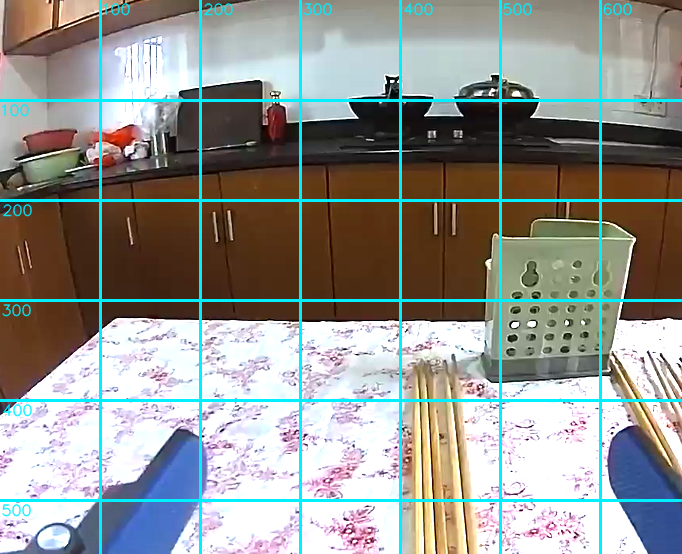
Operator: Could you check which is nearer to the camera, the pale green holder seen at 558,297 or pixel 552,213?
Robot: pale green holder seen at 558,297
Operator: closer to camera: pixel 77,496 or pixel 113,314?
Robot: pixel 77,496
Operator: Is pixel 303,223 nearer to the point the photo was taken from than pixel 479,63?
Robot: yes
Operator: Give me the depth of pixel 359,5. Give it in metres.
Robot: 1.92
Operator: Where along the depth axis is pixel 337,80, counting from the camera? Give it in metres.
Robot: 2.03
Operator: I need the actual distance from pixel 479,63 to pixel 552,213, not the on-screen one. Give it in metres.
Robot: 0.83
